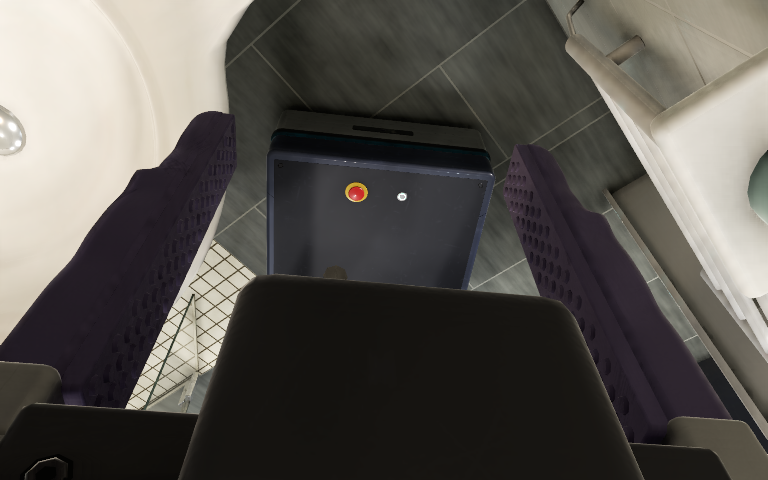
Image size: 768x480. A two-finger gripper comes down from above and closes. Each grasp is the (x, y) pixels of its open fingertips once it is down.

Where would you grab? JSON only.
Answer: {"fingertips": [[342, 191], [369, 192]]}

